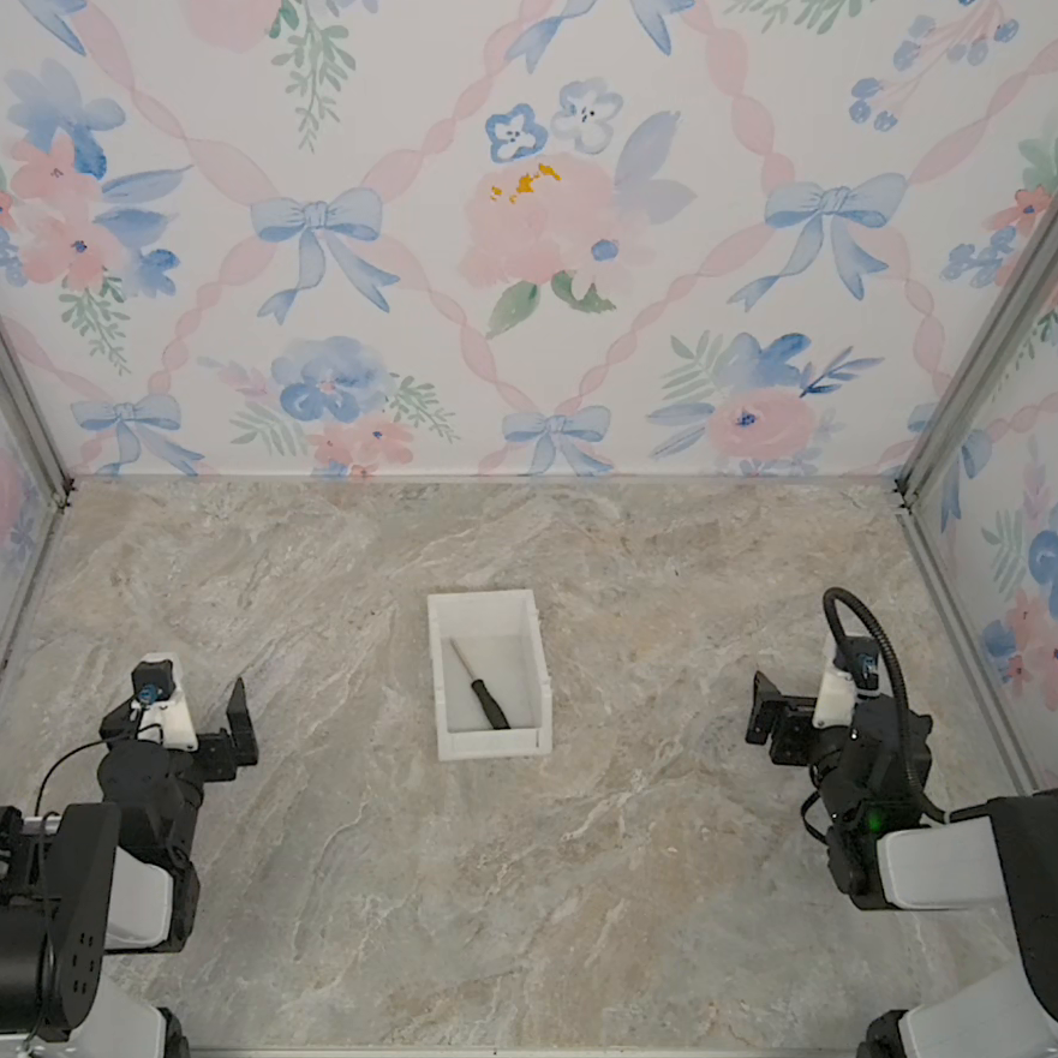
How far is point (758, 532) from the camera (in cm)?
117.2
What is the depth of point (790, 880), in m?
0.889
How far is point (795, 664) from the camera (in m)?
1.046
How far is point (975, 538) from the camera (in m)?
1.131
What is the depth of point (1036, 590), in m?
1.019
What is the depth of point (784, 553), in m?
1.153
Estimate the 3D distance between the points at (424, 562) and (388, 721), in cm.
23.0
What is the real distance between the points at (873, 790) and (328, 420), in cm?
77.4
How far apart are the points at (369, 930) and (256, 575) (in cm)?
46.1
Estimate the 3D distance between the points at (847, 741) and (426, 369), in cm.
65.3
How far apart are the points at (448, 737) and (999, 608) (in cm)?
69.2
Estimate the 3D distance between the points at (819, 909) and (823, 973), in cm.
5.9
